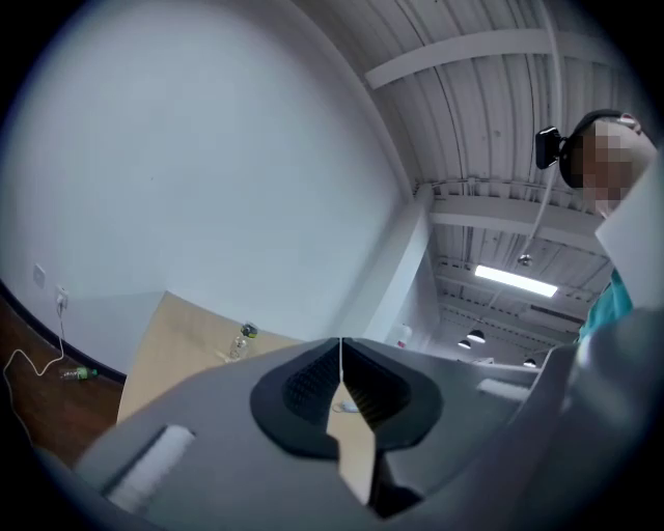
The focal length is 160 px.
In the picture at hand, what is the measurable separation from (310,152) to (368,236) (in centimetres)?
76.5

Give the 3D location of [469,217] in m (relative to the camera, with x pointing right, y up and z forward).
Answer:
(1.370, 0.484, 1.263)

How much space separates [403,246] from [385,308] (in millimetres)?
584

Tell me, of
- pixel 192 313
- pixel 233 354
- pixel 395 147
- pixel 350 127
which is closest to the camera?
pixel 233 354

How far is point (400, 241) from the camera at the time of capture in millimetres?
1398

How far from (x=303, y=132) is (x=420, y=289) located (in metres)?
2.693

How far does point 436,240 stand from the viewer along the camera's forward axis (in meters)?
2.305

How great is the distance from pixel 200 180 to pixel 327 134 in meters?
0.720

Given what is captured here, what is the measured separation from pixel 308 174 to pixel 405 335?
1.770 m

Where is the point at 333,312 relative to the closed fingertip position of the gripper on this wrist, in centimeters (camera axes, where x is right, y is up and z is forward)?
(-1.3, -32.0, 108.1)

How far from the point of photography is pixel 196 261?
540 mm

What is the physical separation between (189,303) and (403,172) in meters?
1.771

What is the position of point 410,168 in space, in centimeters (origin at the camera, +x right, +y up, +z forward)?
(73.5, 93.5, 129.0)

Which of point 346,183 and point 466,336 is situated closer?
point 346,183

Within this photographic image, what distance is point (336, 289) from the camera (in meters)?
1.149

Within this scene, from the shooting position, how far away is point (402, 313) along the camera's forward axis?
2183mm

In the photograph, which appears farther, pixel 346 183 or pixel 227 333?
pixel 346 183

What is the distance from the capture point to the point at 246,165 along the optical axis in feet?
1.866

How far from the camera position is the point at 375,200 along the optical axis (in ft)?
3.959

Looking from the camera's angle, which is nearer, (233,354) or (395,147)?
(233,354)

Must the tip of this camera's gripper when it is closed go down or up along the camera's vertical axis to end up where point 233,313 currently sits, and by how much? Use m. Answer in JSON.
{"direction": "down", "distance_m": 0.193}

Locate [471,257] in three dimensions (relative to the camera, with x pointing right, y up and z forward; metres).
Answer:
(2.253, 0.118, 2.090)

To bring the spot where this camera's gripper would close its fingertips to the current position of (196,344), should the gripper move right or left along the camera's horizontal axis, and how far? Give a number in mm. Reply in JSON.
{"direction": "left", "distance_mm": 458}

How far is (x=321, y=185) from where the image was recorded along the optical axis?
840mm

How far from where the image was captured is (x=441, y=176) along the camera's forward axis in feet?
4.488

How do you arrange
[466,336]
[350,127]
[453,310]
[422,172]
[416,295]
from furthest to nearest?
[453,310] > [466,336] > [416,295] > [422,172] > [350,127]

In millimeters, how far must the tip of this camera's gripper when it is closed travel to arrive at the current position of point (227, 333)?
695
